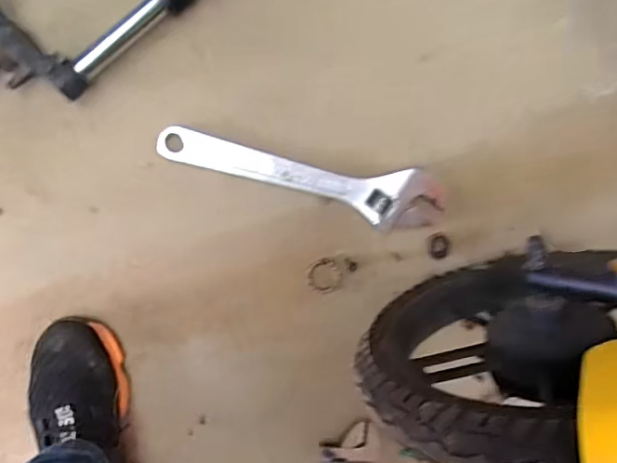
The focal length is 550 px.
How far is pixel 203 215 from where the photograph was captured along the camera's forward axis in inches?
26.65

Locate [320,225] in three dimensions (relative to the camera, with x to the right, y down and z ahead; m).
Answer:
(0.015, -0.008, 0.692)

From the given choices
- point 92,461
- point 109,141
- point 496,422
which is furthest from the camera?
point 109,141

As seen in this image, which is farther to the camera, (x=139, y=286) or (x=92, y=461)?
(x=139, y=286)

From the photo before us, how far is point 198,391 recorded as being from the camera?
0.694m

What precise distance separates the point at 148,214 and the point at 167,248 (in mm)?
48

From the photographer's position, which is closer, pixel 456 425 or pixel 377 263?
pixel 456 425

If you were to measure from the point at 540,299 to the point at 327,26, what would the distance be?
0.410 metres

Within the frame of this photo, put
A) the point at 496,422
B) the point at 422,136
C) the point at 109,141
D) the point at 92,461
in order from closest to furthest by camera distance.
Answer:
1. the point at 496,422
2. the point at 92,461
3. the point at 109,141
4. the point at 422,136

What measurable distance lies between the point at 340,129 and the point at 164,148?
0.747 ft

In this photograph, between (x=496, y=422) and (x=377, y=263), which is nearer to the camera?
(x=496, y=422)

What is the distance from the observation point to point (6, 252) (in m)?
0.643

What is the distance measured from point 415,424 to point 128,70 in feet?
1.615

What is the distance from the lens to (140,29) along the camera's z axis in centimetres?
62.6

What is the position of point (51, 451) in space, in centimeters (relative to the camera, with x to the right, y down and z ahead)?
(-26.8, 22.9, 57.4)

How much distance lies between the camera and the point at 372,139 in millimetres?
734

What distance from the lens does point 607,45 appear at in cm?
77.2

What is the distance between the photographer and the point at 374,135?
2.405ft

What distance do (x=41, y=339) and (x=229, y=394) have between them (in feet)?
0.767

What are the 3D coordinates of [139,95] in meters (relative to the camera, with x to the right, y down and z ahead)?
(-0.199, -0.160, 0.648)

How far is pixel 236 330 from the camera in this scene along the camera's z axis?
2.295 ft

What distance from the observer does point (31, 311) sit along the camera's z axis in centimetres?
65.7

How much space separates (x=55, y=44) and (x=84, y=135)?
0.119 meters
